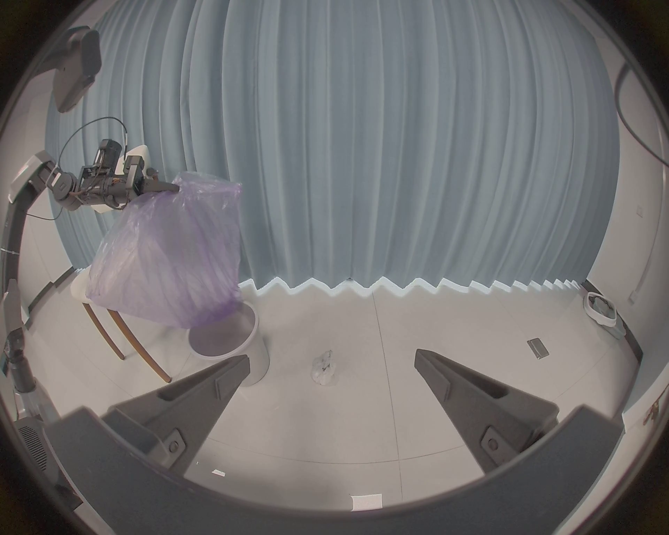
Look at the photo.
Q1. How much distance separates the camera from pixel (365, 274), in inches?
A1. About 35 in from the camera.

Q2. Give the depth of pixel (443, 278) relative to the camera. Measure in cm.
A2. It's 96 cm away.

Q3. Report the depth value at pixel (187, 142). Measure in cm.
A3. Depth: 54 cm.

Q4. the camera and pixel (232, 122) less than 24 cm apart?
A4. No

